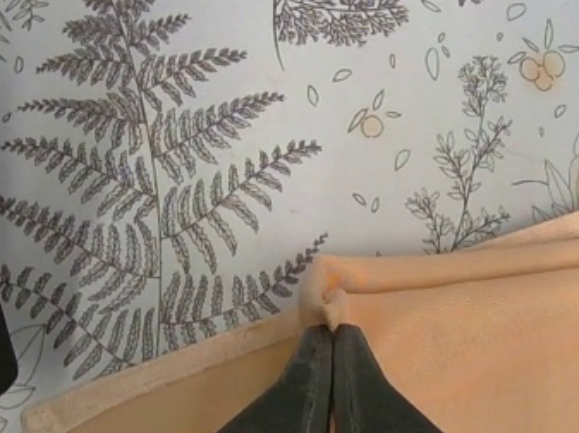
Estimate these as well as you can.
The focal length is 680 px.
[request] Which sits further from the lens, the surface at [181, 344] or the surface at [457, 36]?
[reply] The farther one is the surface at [457, 36].
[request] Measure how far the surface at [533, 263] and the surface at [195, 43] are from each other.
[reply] Roughly 12.6 cm.
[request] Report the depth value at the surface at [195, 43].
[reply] Approximately 21.6 cm.
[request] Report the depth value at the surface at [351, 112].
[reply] About 21.9 cm from the camera.
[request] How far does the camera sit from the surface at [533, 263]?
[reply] Around 20.5 cm.
